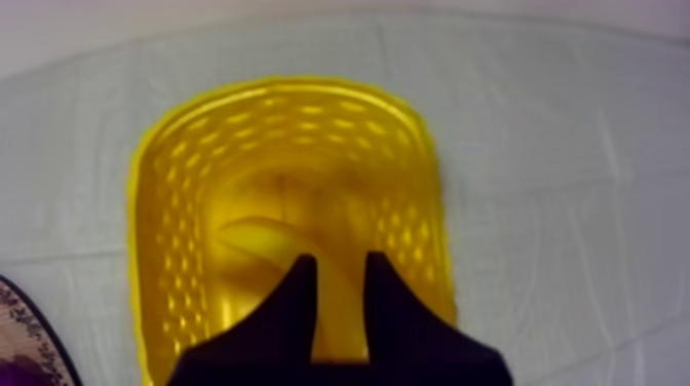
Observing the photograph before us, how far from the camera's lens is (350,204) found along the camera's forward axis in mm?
322

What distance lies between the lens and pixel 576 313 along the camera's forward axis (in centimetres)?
33.0

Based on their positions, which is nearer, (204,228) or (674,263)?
(204,228)

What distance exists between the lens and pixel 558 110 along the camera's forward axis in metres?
0.372

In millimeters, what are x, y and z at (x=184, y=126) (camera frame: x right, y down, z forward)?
(-106, -41, 226)

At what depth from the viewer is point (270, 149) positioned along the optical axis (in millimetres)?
309

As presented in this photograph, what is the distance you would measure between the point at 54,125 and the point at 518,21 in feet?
1.635

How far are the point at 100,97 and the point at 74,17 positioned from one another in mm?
84

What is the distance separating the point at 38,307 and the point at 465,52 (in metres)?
0.481

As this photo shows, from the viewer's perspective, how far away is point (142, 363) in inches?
7.30

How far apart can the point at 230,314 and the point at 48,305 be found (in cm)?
18.6

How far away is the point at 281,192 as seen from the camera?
0.319 m

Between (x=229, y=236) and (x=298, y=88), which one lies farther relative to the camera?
(x=229, y=236)

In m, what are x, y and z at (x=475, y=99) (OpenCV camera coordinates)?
(0.113, -0.090, 0.360)

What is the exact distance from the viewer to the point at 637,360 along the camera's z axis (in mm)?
326

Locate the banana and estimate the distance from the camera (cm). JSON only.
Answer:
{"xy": [262, 238], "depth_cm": 30.1}

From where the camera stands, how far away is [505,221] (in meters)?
0.340

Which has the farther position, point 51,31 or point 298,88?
point 51,31
